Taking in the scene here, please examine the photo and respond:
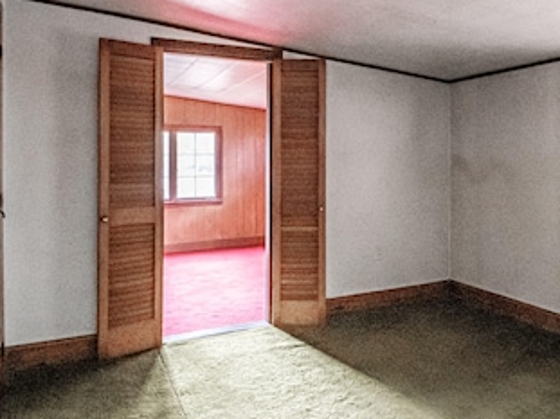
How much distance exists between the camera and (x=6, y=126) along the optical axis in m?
3.60

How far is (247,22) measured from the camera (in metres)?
3.53

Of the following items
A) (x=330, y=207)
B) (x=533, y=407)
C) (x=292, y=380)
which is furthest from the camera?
(x=330, y=207)

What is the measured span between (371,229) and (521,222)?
128 cm

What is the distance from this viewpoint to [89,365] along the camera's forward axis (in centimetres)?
373

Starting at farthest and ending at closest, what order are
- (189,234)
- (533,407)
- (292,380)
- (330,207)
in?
(189,234), (330,207), (292,380), (533,407)

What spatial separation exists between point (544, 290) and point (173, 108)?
5506 millimetres

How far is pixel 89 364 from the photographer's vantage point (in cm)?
376

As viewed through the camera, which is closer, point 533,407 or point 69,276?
point 533,407

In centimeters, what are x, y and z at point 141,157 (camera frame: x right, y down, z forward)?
(-91, -38, 377)

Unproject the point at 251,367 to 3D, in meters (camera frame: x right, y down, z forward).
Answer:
(-0.15, 0.98, 3.53)

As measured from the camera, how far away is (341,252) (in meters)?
4.55

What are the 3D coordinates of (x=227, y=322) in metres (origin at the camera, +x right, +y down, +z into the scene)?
(-0.38, 0.88, 4.48)

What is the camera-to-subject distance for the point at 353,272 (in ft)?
15.1

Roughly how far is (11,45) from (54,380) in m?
2.07

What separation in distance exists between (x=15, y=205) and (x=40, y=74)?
0.85 metres

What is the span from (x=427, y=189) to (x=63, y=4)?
10.7 ft

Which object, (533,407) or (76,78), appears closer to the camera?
(533,407)

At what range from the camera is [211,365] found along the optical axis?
3599 mm

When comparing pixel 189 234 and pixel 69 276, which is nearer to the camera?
pixel 69 276

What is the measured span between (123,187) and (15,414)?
138 centimetres

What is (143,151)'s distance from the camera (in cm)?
377

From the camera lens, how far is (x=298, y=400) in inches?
120
